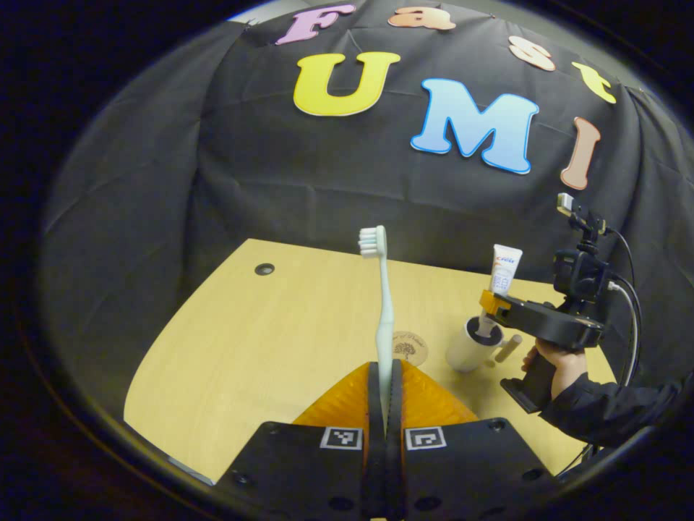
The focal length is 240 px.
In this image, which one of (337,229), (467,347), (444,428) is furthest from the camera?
(337,229)

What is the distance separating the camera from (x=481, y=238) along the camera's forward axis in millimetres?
731

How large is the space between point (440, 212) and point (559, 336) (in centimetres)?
64.7

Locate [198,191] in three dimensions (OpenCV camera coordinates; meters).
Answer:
(-0.661, -0.337, 0.815)

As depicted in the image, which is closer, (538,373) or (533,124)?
(538,373)

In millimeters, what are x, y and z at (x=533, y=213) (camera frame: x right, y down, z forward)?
(666, -208, 625)

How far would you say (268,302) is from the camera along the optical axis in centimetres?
56.8

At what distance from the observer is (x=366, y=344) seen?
475 mm

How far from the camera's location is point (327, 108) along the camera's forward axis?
0.58 meters

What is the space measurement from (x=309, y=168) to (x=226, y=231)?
0.49 meters

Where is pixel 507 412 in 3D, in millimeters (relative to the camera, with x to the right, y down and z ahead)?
(314, 363, 288)

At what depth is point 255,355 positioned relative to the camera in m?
0.42

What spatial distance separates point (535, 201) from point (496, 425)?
0.88 m

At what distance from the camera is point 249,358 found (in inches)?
16.35

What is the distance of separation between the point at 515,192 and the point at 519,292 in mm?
409

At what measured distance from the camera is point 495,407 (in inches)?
12.15

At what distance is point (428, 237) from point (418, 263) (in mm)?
126

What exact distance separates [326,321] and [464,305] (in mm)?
394

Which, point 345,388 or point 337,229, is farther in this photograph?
point 337,229

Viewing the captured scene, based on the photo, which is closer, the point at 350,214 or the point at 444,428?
the point at 444,428

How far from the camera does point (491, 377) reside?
14.84 inches

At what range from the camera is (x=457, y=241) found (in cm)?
75.7

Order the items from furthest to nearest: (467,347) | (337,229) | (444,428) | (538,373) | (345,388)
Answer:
1. (337,229)
2. (467,347)
3. (538,373)
4. (345,388)
5. (444,428)
